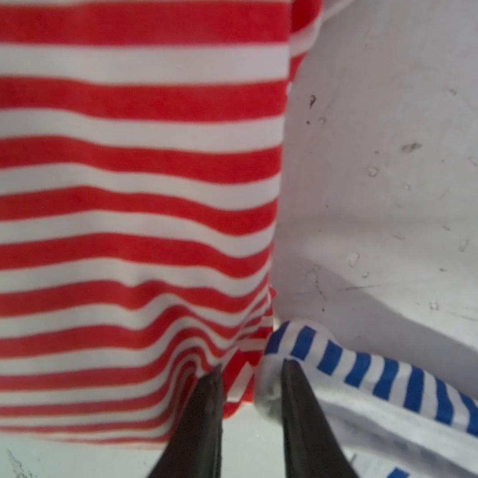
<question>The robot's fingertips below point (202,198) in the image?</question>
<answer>yes</answer>
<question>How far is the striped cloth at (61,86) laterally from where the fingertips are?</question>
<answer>29 millimetres to the left</answer>
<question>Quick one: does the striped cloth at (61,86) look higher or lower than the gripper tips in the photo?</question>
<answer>higher</answer>
